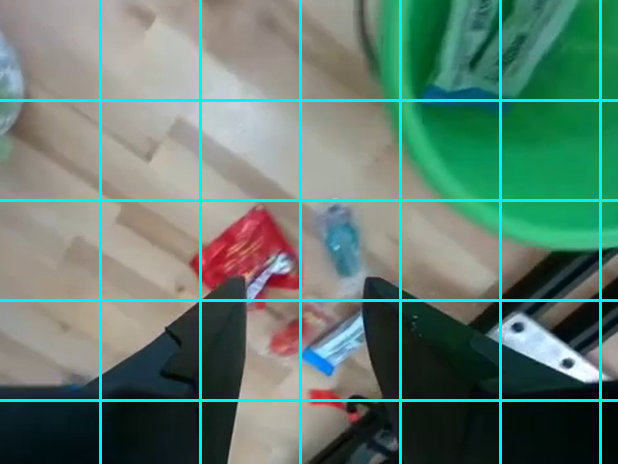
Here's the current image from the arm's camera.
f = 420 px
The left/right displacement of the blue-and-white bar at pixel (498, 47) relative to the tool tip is 116 mm right.
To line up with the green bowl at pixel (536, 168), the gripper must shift right.
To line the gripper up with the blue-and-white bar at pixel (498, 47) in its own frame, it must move 69 mm up.
